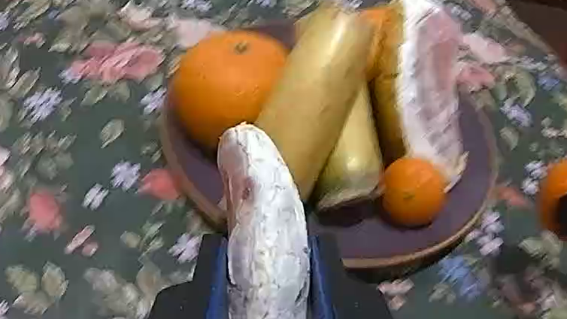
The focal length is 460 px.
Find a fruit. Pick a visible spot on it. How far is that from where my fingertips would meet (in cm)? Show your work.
Where the fingertips would meet: at (271, 251), depth ~ 13.1 cm
Fruit: at (222, 82), depth ~ 22.0 cm
Ahead = object depth - fingertip depth = 22.0 - 13.1 = 8.9 cm
Right of the fingertips ~ -2.3 cm
Down from the fingertips ~ -5.8 cm
Total distance = sqrt(ahead**2 + right**2 + down**2) = sqrt(8.9**2 + (-2.3)**2 + (-5.8)**2) = 10.9 cm
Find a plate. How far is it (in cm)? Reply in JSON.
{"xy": [368, 241], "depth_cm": 21.4}
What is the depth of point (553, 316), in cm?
19.8
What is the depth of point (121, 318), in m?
0.173
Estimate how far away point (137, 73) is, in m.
0.285
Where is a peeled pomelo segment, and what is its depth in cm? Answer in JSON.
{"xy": [414, 89], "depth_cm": 23.6}
